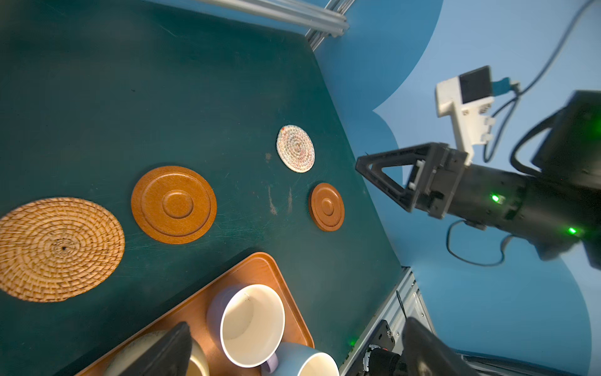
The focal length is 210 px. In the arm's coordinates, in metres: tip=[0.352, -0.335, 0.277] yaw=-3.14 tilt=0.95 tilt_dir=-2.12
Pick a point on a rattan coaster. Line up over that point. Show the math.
Rattan coaster: pixel (61, 235)
Going straight down, the gripper lands at: (182, 294)
Error right in the picture: about -0.132 m
Error up in the picture: about 0.063 m
Picture right, in the arm's axes = (cos(yaw), sin(yaw)) = (cos(-3.14), sin(-3.14)) = (-1.000, -0.002)
Picture up, in the arm's axes = (-sin(yaw), cos(yaw)) = (0.002, -1.000)
Move = error right * picture right + error up * picture up = -0.132 * (-1.000, -0.002) + 0.063 * (0.002, -1.000) = (0.132, -0.063) m
Goal = tip + move = (0.352, -0.335) + (0.132, -0.063) = (0.484, -0.398) m
Distance to move = sqrt(0.132^2 + (-0.063)^2) = 0.146 m
Lined up before moving (within 0.02 m)? 0.146 >= 0.02, so no
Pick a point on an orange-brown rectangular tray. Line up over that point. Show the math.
Orange-brown rectangular tray: pixel (257, 269)
Going straight down, the gripper lands at: (182, 294)
Error right in the picture: about 0.110 m
Error up in the picture: about 0.032 m
Picture right, in the arm's axes = (cos(yaw), sin(yaw)) = (cos(-3.14), sin(-3.14)) = (-1.000, -0.002)
Picture up, in the arm's axes = (-sin(yaw), cos(yaw)) = (0.002, -1.000)
Move = error right * picture right + error up * picture up = 0.110 * (-1.000, -0.002) + 0.032 * (0.002, -1.000) = (-0.110, -0.032) m
Goal = tip + move = (0.352, -0.335) + (-0.110, -0.032) = (0.242, -0.367) m
Distance to move = sqrt((-0.110)^2 + (-0.032)^2) = 0.115 m
Lined up before moving (within 0.02 m)? 0.115 >= 0.02, so no
